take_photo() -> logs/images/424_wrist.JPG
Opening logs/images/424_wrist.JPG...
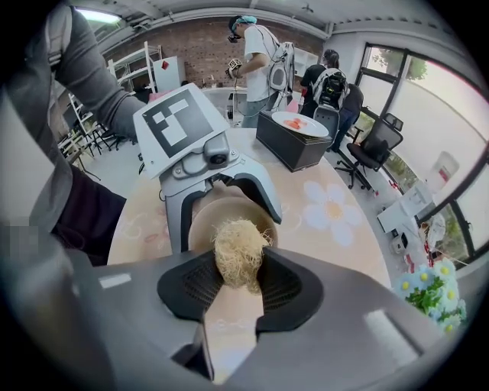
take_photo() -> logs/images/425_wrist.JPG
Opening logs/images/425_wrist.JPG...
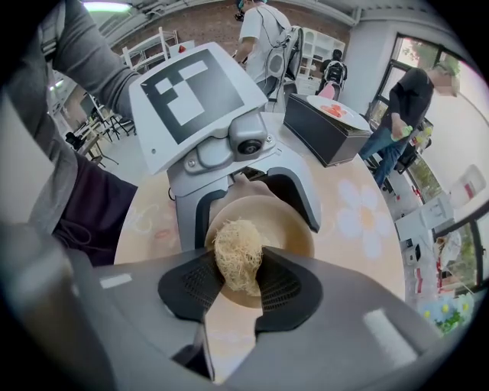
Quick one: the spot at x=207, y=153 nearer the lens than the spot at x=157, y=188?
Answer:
Yes
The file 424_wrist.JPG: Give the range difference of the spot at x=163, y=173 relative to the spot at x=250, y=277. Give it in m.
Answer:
The spot at x=163, y=173 sits 0.028m further back.
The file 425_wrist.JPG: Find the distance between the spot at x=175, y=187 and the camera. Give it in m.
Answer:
Maybe 0.106m.
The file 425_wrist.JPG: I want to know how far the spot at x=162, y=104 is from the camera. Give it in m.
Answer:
I'd say 0.065m.
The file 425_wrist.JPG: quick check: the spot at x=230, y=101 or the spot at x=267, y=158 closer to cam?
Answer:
Should be the spot at x=230, y=101.
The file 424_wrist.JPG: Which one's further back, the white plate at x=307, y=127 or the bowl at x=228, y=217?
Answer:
The white plate, by depth.
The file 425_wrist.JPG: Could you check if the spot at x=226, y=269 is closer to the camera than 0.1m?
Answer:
Yes
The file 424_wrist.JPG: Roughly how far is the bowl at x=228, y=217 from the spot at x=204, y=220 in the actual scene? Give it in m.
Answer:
~0.041m
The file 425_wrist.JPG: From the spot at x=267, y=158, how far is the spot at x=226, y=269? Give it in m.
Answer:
approx 0.106m
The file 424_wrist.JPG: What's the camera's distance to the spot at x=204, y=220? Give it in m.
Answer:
Estimated at 0.166m.
